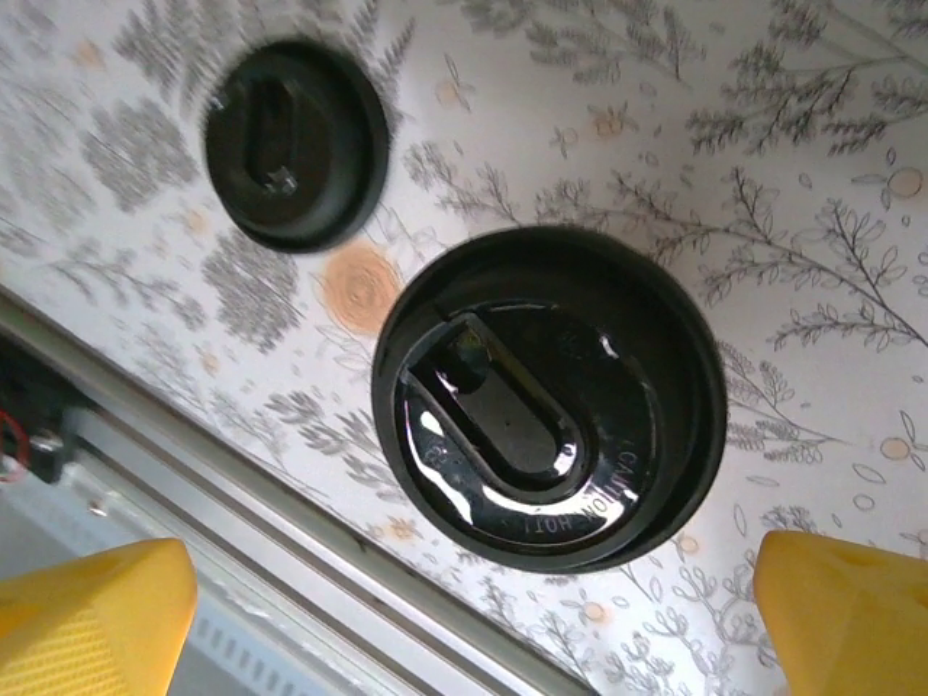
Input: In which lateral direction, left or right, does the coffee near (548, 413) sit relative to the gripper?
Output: right
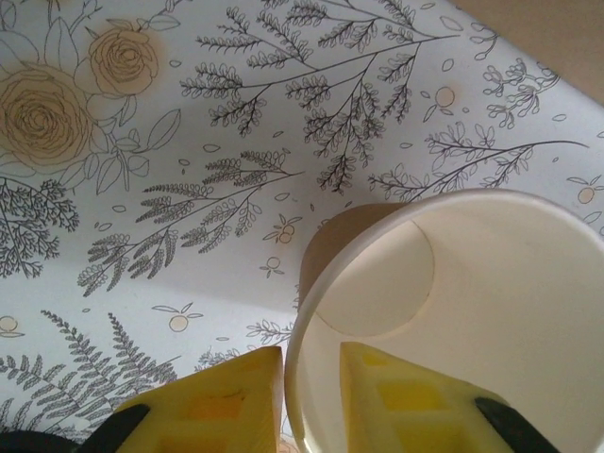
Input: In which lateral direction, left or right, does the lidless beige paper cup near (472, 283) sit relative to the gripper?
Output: right
